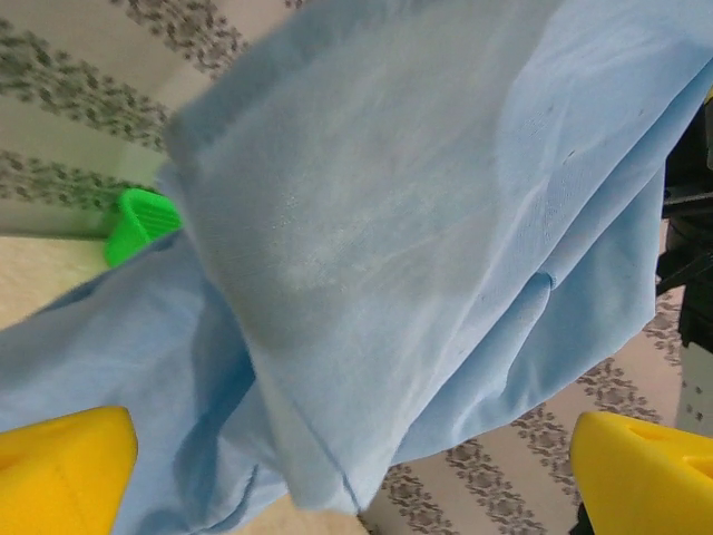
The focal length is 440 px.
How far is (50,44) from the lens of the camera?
1.325 feet

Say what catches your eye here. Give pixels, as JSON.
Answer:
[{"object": "shirt", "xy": [425, 201]}]

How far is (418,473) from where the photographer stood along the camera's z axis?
2.632 feet

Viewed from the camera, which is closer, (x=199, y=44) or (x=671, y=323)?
(x=199, y=44)

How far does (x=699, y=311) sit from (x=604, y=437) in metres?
0.335

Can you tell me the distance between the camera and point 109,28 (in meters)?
0.427

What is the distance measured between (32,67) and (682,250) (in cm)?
57.3

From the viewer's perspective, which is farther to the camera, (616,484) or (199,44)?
(199,44)

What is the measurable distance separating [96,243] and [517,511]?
2.734 ft

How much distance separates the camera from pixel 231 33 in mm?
538

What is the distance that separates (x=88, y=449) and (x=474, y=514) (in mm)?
856

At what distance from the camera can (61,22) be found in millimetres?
393

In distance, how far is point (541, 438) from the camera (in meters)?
0.753

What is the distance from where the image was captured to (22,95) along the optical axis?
1.400 feet

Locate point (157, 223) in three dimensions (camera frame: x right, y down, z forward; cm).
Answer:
(-31.9, -7.9, 72.8)

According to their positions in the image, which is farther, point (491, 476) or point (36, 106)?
point (491, 476)

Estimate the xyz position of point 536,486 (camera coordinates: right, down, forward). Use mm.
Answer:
(327, 376, 758)

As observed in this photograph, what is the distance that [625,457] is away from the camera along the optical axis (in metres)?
0.077
